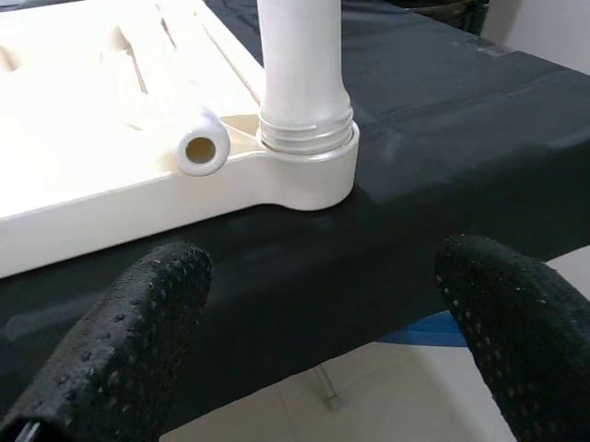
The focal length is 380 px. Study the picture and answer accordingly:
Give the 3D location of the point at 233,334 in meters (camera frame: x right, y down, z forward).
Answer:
(-0.034, 0.066, 0.205)

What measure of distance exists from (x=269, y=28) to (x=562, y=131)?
21.4 centimetres

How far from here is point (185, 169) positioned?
0.19 metres

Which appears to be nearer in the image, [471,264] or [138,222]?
[471,264]

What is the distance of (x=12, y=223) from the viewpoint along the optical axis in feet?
0.62

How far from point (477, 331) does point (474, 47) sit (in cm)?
41.6

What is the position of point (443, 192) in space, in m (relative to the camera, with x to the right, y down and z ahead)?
(0.087, -0.014, 0.215)

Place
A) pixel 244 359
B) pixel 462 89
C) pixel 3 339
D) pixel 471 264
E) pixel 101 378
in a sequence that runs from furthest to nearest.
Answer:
pixel 462 89 → pixel 244 359 → pixel 3 339 → pixel 471 264 → pixel 101 378

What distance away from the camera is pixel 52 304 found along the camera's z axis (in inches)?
7.07

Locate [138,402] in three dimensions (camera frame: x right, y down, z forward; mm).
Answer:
(-26, 31, 60)

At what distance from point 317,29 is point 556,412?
162 mm

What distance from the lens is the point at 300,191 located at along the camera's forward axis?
210mm

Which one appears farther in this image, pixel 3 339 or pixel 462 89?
pixel 462 89

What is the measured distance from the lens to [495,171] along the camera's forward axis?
8.83 inches

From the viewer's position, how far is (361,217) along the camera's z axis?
0.21m

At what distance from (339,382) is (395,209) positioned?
2.395ft

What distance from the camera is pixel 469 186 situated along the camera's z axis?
0.22 meters

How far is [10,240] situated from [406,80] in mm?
319

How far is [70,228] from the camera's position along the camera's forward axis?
0.20m

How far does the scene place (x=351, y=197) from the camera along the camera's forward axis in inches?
8.63

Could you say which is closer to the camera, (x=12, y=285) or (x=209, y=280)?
(x=209, y=280)

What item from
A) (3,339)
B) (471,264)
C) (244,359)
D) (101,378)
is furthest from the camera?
(244,359)

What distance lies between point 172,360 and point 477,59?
1.345 ft
